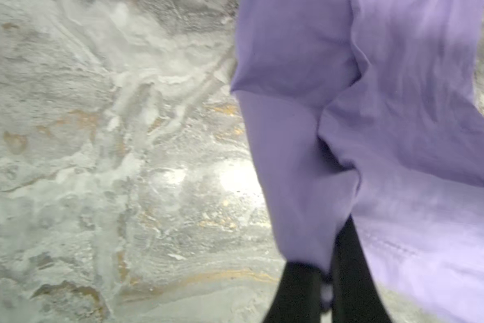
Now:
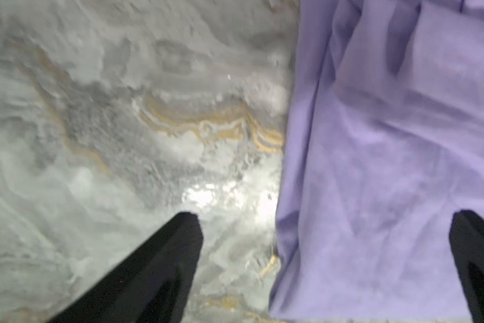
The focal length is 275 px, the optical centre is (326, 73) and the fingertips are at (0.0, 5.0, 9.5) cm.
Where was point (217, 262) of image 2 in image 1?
[219, 77]
